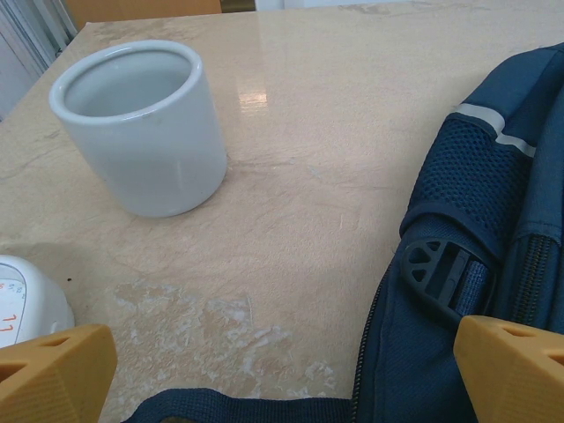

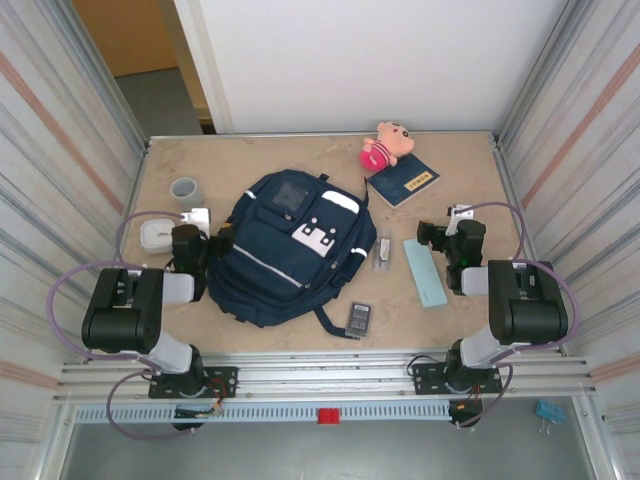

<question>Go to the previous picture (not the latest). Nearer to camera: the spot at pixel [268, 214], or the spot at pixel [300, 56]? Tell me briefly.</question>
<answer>It's the spot at pixel [268, 214].</answer>
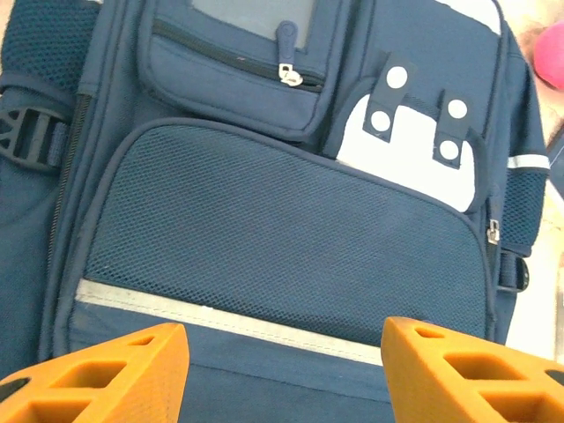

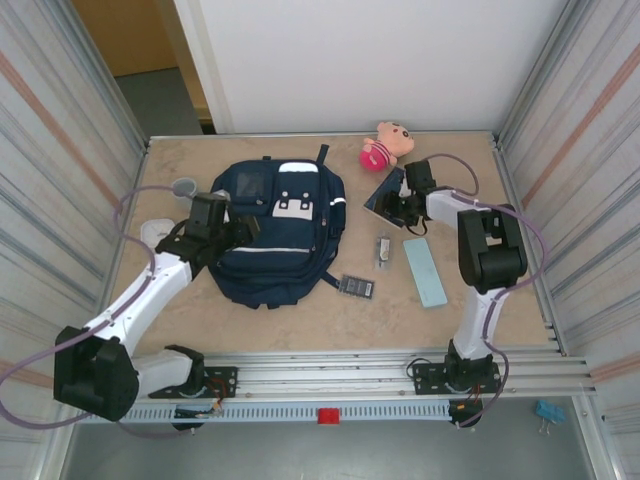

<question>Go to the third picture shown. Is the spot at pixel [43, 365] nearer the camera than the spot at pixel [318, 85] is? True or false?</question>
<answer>True</answer>
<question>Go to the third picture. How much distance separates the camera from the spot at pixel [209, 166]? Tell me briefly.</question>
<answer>Somewhere near 18.4 cm.</answer>
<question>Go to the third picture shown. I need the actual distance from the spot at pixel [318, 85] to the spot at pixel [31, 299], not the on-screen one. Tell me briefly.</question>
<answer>About 20.6 cm apart.</answer>
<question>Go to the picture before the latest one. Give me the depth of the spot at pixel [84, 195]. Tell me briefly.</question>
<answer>Depth: 17.1 cm.</answer>
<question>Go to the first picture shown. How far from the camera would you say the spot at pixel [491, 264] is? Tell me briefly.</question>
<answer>Close to 13.1 cm.</answer>
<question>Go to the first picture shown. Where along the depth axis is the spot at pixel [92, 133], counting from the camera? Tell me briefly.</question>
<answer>Around 16.0 cm.</answer>
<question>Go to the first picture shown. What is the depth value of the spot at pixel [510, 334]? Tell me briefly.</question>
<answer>It's 7.8 cm away.</answer>
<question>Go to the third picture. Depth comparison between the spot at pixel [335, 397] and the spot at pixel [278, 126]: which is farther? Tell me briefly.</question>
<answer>The spot at pixel [278, 126].</answer>
